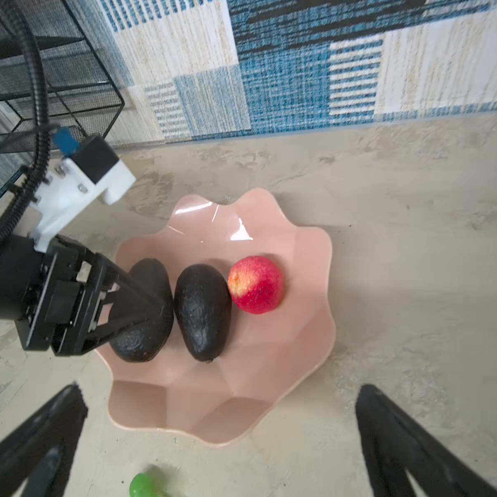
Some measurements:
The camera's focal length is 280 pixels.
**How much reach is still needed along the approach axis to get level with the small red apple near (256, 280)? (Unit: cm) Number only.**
18.1

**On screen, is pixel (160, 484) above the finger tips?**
no

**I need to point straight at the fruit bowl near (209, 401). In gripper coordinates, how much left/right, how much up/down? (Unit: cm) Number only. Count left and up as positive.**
(1.1, -13.7)

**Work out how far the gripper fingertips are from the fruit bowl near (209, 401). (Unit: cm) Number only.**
17.1

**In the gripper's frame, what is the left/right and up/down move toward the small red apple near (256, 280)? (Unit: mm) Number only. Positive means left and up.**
(-35, -70)

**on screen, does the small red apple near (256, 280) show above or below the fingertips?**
above

